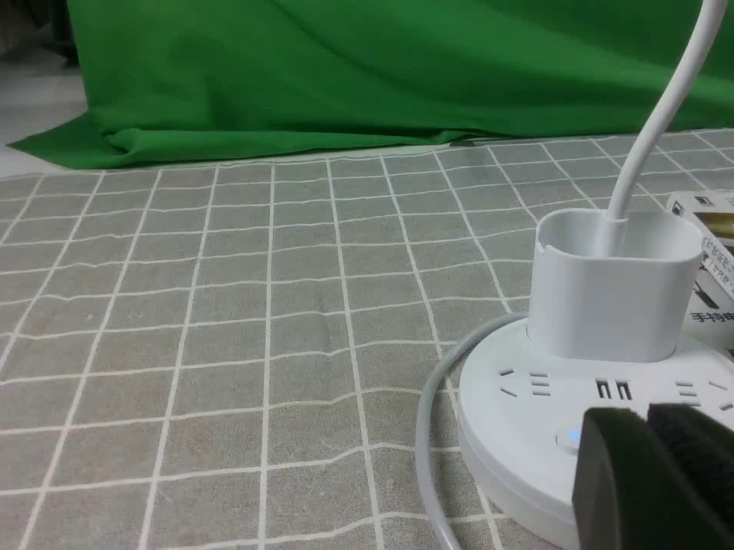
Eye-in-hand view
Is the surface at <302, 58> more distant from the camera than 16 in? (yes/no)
Yes.

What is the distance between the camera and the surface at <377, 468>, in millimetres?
320 mm.

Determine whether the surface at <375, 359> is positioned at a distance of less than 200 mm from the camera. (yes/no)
No.

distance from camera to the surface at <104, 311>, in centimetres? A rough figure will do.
45 cm.

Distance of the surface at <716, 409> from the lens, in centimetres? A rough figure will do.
30 cm.

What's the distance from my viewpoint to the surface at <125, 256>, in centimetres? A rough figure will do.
51 cm.

